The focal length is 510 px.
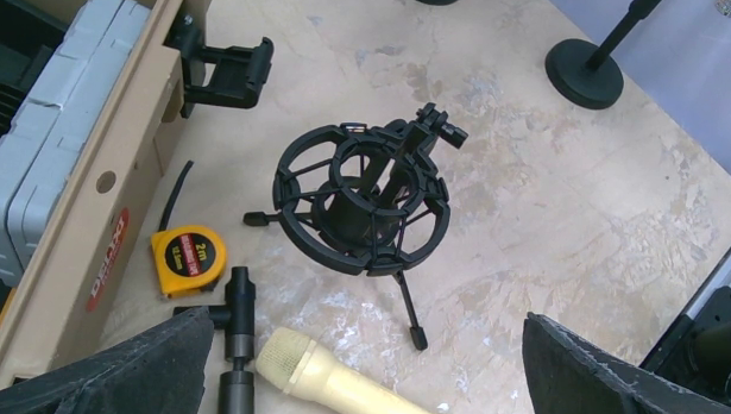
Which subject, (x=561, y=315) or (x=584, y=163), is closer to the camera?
(x=561, y=315)

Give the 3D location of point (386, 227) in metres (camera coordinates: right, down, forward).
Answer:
(0.012, 0.011, 0.268)

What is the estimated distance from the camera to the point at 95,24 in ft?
1.19

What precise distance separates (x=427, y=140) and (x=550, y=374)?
0.684 ft

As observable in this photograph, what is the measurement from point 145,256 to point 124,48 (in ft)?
0.56

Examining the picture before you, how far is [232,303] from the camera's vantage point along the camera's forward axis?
417mm

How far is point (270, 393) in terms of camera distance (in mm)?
409

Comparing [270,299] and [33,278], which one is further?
[270,299]

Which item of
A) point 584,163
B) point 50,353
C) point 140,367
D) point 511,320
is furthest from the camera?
point 584,163

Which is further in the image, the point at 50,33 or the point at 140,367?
the point at 50,33

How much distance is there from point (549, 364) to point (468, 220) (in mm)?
418

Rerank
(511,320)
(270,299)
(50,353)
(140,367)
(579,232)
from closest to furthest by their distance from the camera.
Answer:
(140,367) → (50,353) → (270,299) → (511,320) → (579,232)

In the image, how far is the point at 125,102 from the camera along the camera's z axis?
1.010ft

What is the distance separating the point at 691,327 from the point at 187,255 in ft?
1.67

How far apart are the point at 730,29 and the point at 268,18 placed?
0.56m

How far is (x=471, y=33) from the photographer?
669mm

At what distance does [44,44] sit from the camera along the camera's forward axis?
1.440 ft

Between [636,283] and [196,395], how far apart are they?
0.53m

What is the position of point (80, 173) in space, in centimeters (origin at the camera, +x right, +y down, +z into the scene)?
(-14.9, -1.7, 27.7)

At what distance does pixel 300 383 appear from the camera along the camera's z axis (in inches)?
14.91

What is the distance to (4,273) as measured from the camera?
1.101 feet

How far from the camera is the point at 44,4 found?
440mm

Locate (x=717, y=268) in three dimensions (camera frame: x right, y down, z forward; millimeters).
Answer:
(417, 72, 573)
